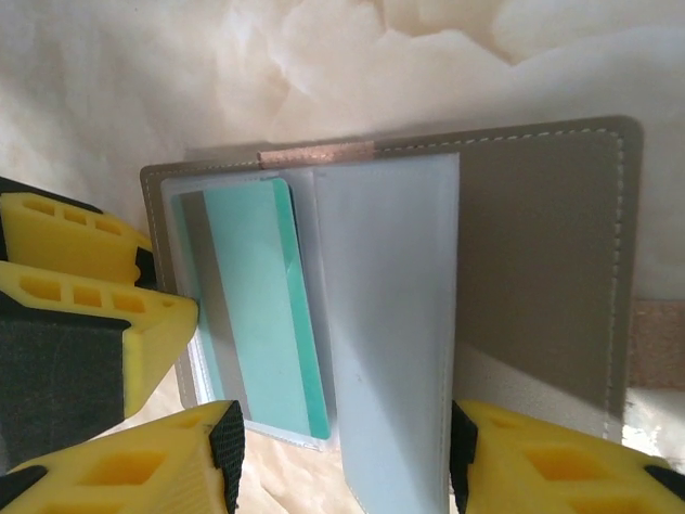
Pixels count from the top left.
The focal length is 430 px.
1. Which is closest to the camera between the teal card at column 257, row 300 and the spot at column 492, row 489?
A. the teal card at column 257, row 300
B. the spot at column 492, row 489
B. the spot at column 492, row 489
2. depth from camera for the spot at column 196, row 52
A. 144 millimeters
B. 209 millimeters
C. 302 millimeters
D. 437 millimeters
A. 144 millimeters
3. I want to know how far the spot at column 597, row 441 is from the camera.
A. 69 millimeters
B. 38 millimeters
A. 69 millimeters
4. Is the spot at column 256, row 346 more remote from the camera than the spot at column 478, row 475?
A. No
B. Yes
B. Yes
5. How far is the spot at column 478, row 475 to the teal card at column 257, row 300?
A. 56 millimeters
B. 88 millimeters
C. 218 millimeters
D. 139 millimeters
B. 88 millimeters
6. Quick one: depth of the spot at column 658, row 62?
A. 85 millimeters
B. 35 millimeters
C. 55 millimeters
A. 85 millimeters
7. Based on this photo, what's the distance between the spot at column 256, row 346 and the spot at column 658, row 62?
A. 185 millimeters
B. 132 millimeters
B. 132 millimeters
